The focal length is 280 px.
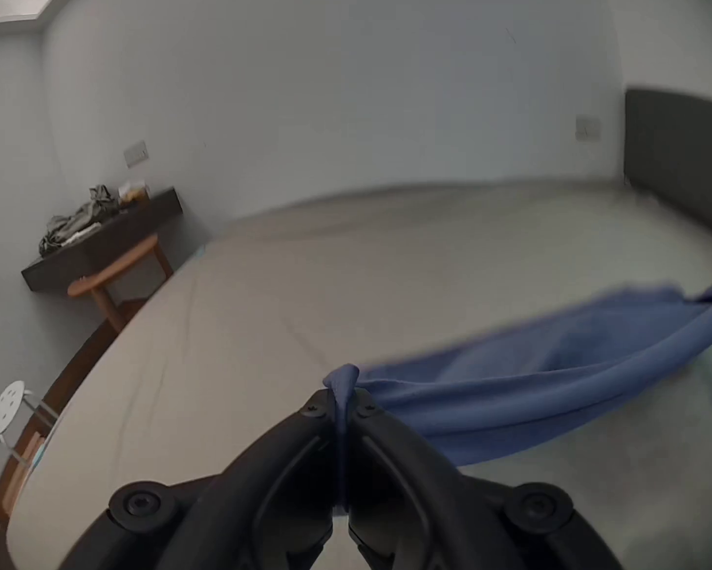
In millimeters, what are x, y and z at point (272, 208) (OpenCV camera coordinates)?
(-374, -347, 1184)

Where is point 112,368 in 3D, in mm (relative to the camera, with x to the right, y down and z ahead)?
(-557, 203, 459)

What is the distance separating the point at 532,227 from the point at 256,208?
43.24 inches

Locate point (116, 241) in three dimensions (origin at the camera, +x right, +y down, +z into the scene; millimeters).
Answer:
(-915, -155, 789)

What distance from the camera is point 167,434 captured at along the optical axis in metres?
0.325

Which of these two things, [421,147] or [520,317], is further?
[421,147]

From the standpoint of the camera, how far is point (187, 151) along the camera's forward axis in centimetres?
102.7

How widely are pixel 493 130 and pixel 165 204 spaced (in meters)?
1.497

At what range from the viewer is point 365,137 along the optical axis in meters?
0.998

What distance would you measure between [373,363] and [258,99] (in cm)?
108.3

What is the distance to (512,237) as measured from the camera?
638 millimetres

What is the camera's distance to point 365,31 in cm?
74.9

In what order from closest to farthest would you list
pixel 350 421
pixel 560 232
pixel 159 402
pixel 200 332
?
pixel 350 421, pixel 159 402, pixel 200 332, pixel 560 232

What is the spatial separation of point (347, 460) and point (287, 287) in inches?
22.16

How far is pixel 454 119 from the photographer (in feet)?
3.056

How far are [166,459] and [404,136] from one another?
3.911ft

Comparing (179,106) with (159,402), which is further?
(179,106)

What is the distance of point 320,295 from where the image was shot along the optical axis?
0.577 meters

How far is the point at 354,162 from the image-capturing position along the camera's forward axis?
3.476 ft

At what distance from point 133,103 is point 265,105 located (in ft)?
2.426

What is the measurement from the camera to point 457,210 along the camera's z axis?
0.827 meters

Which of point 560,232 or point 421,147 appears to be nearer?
point 560,232

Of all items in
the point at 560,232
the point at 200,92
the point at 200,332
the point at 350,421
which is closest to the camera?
the point at 350,421
